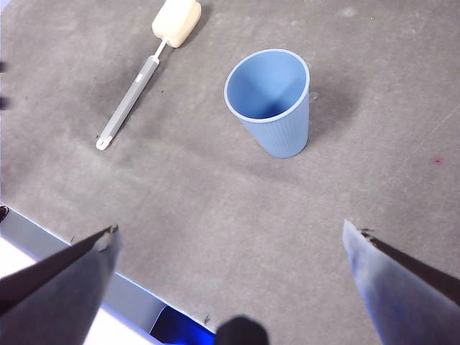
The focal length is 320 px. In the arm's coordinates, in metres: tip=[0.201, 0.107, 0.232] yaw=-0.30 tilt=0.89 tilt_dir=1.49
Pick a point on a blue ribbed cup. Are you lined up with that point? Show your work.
Blue ribbed cup: at (266, 93)
Spot straight below the gripper: (293, 299)
Gap right in the picture ≈ -0.005 m
Gap up in the picture ≈ 0.206 m
Picture right, in the arm's axes = (cos(yaw), sin(yaw)) = (cos(-0.30), sin(-0.30)) = (0.955, -0.296)
Picture up, in the arm's axes = (-sin(yaw), cos(yaw)) = (0.296, 0.955)
Move = gap right * picture right + gap up * picture up = -0.005 * (0.955, -0.296) + 0.206 * (0.296, 0.955) = (0.056, 0.198) m
Goal = tip + move = (0.201, 0.107) + (0.056, 0.198) = (0.257, 0.305) m
Length of the move = sqrt(0.056^2 + 0.198^2) = 0.206 m
Lined up (within 0.02 m)? 0.206 >= 0.02, so no
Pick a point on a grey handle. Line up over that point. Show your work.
Grey handle: at (152, 62)
Spot straight below the gripper: (293, 299)
Gap right in the picture ≈ -0.185 m
Gap up in the picture ≈ 0.343 m
Picture right, in the arm's axes = (cos(yaw), sin(yaw)) = (cos(-0.30), sin(-0.30)) = (0.955, -0.296)
Picture up, in the arm's axes = (-sin(yaw), cos(yaw)) = (0.296, 0.955)
Move = gap right * picture right + gap up * picture up = -0.185 * (0.955, -0.296) + 0.343 * (0.296, 0.955) = (-0.075, 0.382) m
Goal = tip + move = (0.201, 0.107) + (-0.075, 0.382) = (0.126, 0.489) m
Length of the move = sqrt((-0.075)^2 + 0.382^2) = 0.389 m
Lined up before the move (within 0.02 m)? 0.389 >= 0.02, so no
